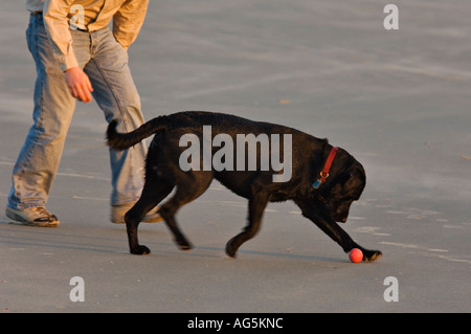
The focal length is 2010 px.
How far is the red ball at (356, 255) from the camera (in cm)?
1159.4
